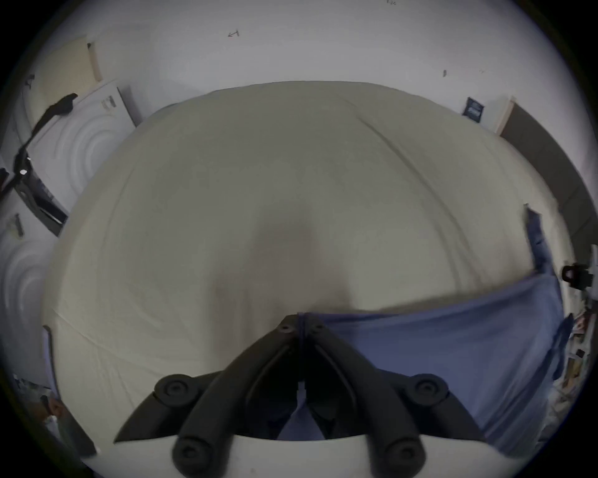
farther target (point (432, 231), point (363, 304))	point (432, 231)
farther target (point (447, 185), point (244, 233))	point (447, 185)
farther target (point (204, 104), point (264, 280))	point (204, 104)
sensor-to-point (178, 195) distance (metres)	0.18
measured distance point (363, 304) to point (244, 233) (metres)	0.12
